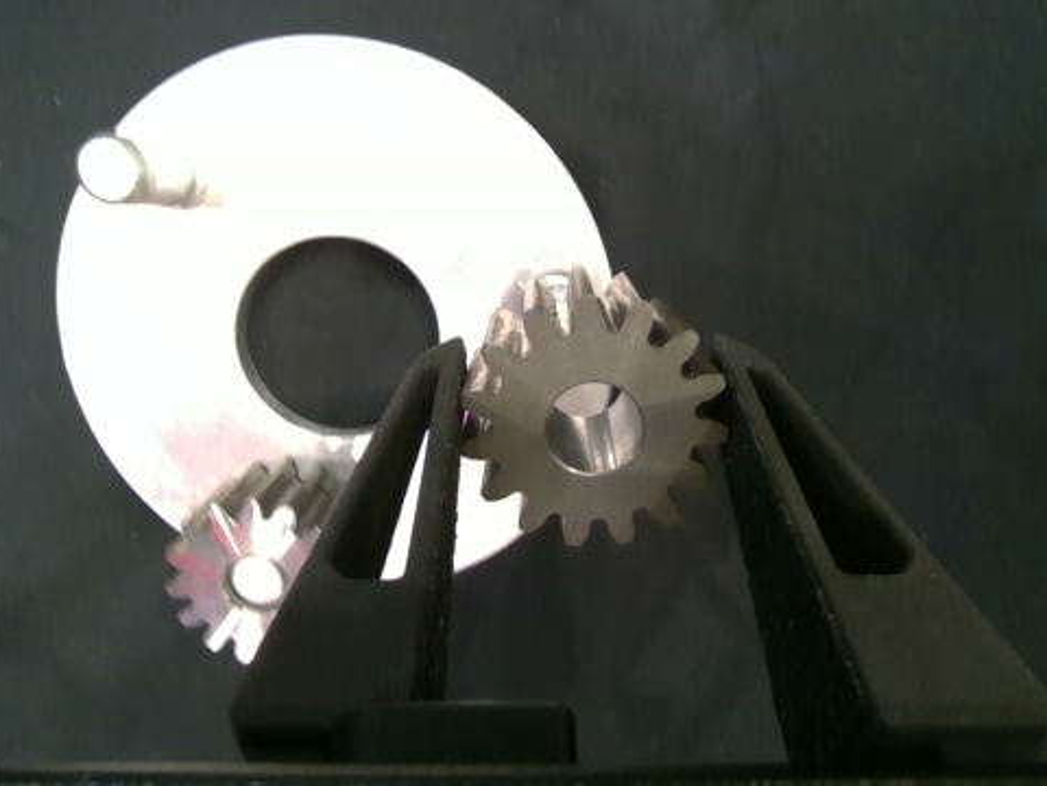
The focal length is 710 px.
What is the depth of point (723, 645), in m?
0.205
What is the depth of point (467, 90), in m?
0.160
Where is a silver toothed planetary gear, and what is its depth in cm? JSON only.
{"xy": [594, 378], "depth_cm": 10.3}
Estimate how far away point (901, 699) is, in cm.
6.3
